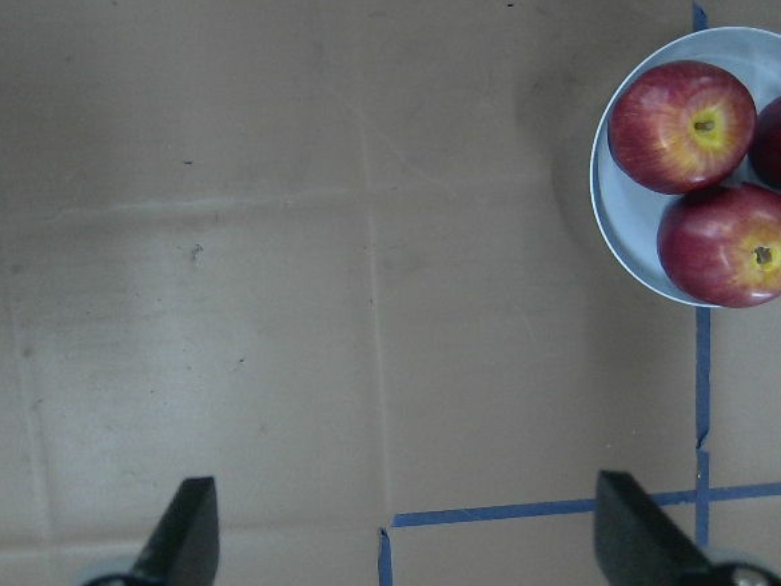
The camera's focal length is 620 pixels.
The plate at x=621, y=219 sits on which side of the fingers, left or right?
right

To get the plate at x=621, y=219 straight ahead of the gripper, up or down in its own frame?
up

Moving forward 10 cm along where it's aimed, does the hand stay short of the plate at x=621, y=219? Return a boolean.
true

